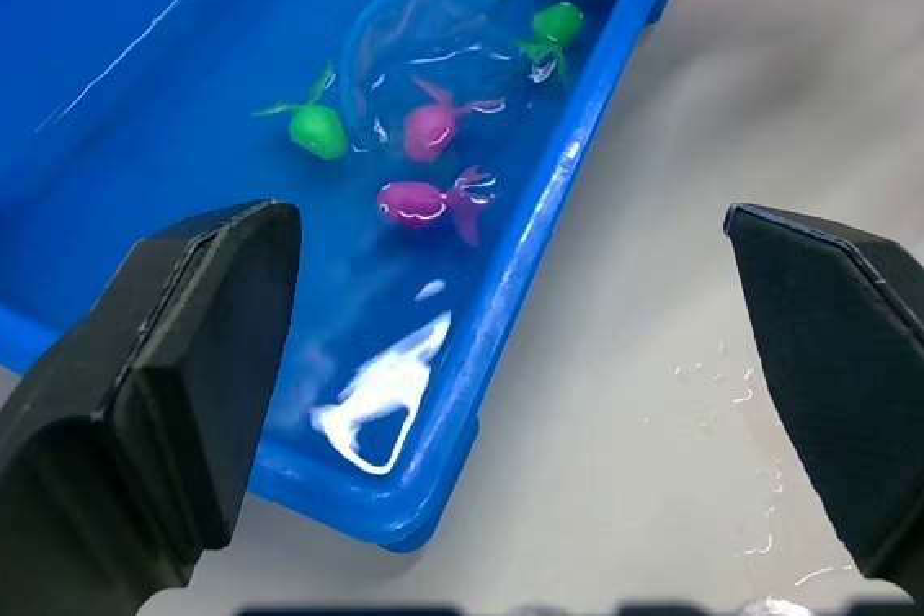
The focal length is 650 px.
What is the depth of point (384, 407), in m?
0.183
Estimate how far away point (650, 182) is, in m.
0.232
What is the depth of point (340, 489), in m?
0.122
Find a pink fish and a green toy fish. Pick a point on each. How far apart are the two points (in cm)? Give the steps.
Pink fish: at (410, 203), depth ≈ 19.9 cm
Green toy fish: at (315, 126), depth ≈ 20.1 cm
Offset in the image plane ≈ 3.8 cm
Depth offset = 20.1 - 19.9 = 0.2 cm
Total distance = √(offset in the image plane² + depth offset²) = √(3.8² + 0.2²) = 3.8 cm
